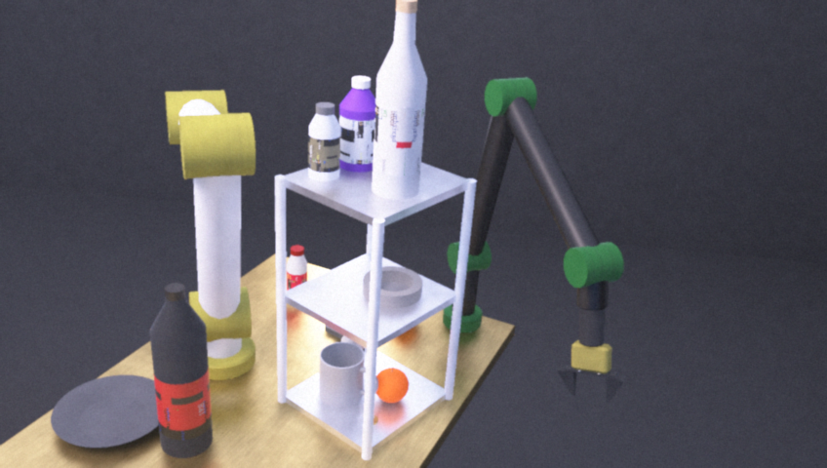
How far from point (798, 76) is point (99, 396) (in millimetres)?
3604

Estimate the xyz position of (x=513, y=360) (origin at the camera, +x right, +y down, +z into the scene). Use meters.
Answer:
(0.417, 0.527, 3.259)

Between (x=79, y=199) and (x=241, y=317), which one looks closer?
(x=241, y=317)

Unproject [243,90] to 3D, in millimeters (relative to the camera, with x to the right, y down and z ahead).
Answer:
(-894, -756, 4101)

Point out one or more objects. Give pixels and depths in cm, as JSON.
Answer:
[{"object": "bottle", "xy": [181, 376], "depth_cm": 125.7}]

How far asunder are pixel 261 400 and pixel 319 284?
0.261 metres

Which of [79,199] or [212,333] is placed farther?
[79,199]

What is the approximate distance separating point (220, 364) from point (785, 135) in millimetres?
3426

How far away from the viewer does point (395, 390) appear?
4.740 feet

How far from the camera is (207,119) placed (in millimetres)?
1220

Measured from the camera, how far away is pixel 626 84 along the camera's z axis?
12.873 ft

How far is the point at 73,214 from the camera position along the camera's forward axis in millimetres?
4201

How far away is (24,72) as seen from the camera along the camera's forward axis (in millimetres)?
4157

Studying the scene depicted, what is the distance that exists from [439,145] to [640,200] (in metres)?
1.119

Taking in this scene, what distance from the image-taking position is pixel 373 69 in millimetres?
3997

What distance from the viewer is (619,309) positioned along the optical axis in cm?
368.5

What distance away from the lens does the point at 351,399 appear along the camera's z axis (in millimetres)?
1456

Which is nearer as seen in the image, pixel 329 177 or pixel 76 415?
pixel 329 177
